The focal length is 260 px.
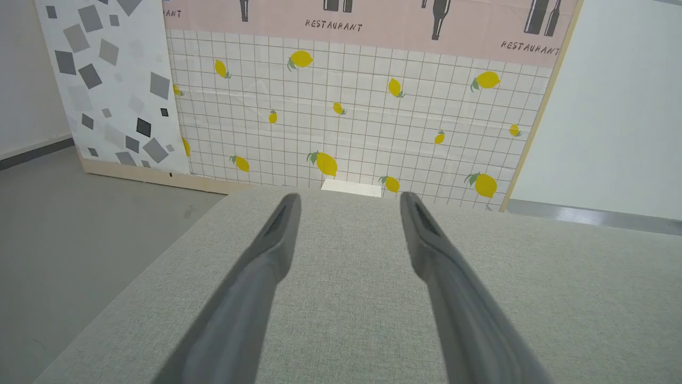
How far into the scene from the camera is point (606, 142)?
39.93 inches

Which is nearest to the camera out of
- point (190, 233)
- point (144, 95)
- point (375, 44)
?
point (190, 233)

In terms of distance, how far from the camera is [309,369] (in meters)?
0.210

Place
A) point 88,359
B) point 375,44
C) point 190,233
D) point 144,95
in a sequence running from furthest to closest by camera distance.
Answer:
1. point 144,95
2. point 375,44
3. point 190,233
4. point 88,359

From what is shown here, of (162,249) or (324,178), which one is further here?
(324,178)

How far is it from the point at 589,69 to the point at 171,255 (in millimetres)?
1370

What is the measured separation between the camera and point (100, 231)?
896 millimetres

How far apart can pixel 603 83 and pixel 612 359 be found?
1153 millimetres

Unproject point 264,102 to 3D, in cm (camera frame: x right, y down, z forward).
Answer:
(-26.9, -28.6, 93.8)

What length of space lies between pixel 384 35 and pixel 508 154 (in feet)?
1.899

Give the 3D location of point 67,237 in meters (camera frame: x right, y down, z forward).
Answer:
(-0.937, 0.190, 0.859)

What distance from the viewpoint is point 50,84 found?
4.069 ft

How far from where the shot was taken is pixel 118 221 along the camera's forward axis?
0.951 meters

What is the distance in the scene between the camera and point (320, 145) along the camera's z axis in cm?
98.1

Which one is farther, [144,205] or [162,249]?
[144,205]

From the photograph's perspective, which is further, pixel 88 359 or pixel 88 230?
pixel 88 230

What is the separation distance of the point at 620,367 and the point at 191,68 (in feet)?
3.907

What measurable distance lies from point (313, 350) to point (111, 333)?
18.6 cm

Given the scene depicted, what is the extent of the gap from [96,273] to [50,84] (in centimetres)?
118.4

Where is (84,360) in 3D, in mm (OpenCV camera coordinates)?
(-213, 149, 203)

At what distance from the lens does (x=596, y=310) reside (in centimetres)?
26.8

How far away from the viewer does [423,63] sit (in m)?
0.821

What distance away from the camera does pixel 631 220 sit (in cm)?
113.4
